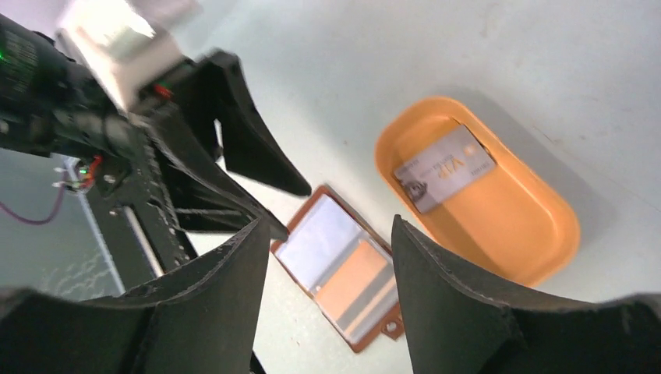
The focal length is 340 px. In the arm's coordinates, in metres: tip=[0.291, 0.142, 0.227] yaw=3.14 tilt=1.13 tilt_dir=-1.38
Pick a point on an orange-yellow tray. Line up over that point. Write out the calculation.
Orange-yellow tray: at (506, 222)
Where the gripper would land: (408, 242)
Offset right in the image: about 0.093 m
Offset up in the image: about 0.017 m
Image right, in the arm's axes = (cos(yaw), sin(yaw)) = (cos(3.14), sin(3.14)) = (-1.000, 0.002)
Image up, in the arm's axes = (-sin(yaw), cos(yaw)) = (-0.002, -1.000)
Move = offset right * image right + offset up * image up = 0.093 * (-1.000, 0.002) + 0.017 * (-0.002, -1.000) = (-0.093, -0.017) m
Goal = tip + move = (0.291, 0.142) + (-0.093, -0.017) = (0.198, 0.125) m
Distance to move = sqrt((-0.093)^2 + (-0.017)^2) = 0.095 m
Lined up before moving (within 0.02 m)? 0.095 >= 0.02, so no
